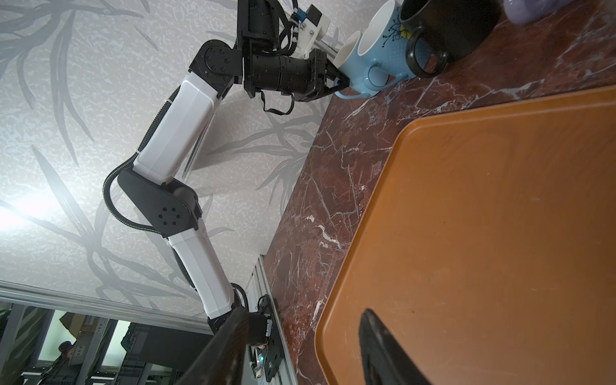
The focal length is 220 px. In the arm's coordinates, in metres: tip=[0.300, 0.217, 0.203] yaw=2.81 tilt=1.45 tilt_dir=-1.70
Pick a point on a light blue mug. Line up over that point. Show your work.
Light blue mug: at (381, 47)
Where the gripper would land: (517, 374)
Offset right in the picture ≈ 0.106 m (measured in the arm's xy plane; from this camera angle, the point appears left of the landing spot)
Offset up in the picture ≈ 0.363 m
Picture right, in the arm's axes = (cos(yaw), sin(yaw)) = (cos(2.81), sin(2.81)) = (-0.946, 0.326)
Picture up, in the arm's axes = (-sin(yaw), cos(yaw)) = (-0.326, -0.946)
Move = offset right * picture right + offset up * picture up = 0.106 * (-0.946, 0.326) + 0.363 * (-0.326, -0.946) = (-0.219, -0.309) m
Goal = tip + move = (0.300, 0.217) + (-0.219, -0.309) = (0.081, -0.092) m
Distance to move = sqrt((-0.219)^2 + (-0.309)^2) = 0.379 m
Lined up before the move (within 0.02 m)? 0.379 >= 0.02, so no
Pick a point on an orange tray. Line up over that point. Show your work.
Orange tray: at (480, 262)
Where the gripper would land: (517, 374)
Offset right in the picture ≈ 0.023 m (measured in the arm's xy plane; from this camera angle, the point appears left of the landing spot)
Offset up in the picture ≈ 0.075 m
Picture right, in the arm's axes = (cos(yaw), sin(yaw)) = (cos(2.81), sin(2.81)) = (-0.946, 0.326)
Picture up, in the arm's axes = (-sin(yaw), cos(yaw)) = (-0.326, -0.946)
Move = offset right * picture right + offset up * picture up = 0.023 * (-0.946, 0.326) + 0.075 * (-0.326, -0.946) = (-0.046, -0.063) m
Goal = tip + move = (0.300, 0.217) + (-0.046, -0.063) = (0.254, 0.154) m
Distance to move = sqrt((-0.046)^2 + (-0.063)^2) = 0.078 m
Lined up before the move (within 0.02 m)? 0.078 >= 0.02, so no
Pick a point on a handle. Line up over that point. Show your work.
Handle: at (443, 55)
Where the gripper would land: (517, 374)
Offset right in the picture ≈ 0.145 m (measured in the arm's xy plane; from this camera angle, the point appears left of the landing spot)
Offset up in the picture ≈ 0.319 m
Picture right, in the arm's axes = (cos(yaw), sin(yaw)) = (cos(2.81), sin(2.81)) = (-0.946, 0.326)
Picture up, in the arm's axes = (-sin(yaw), cos(yaw)) = (-0.326, -0.946)
Move = offset right * picture right + offset up * picture up = 0.145 * (-0.946, 0.326) + 0.319 * (-0.326, -0.946) = (-0.241, -0.255) m
Goal = tip + move = (0.300, 0.217) + (-0.241, -0.255) = (0.059, -0.038) m
Distance to move = sqrt((-0.241)^2 + (-0.255)^2) = 0.351 m
Lined up before the move (within 0.02 m)? 0.351 >= 0.02, so no
